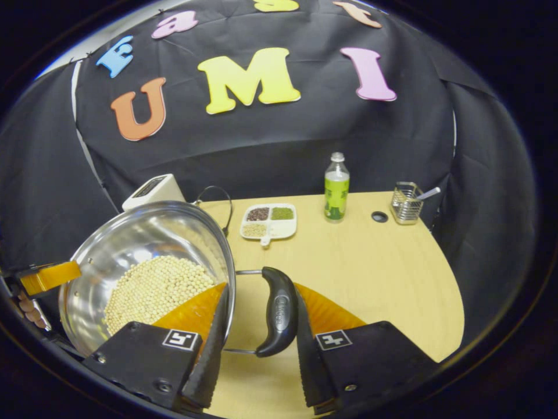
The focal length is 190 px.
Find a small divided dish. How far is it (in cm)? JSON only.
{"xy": [264, 228], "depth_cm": 52.4}
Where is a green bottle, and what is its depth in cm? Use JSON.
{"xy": [337, 173], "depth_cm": 42.3}
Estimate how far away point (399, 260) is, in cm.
33.8
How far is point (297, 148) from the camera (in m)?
0.676
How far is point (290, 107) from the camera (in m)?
0.583
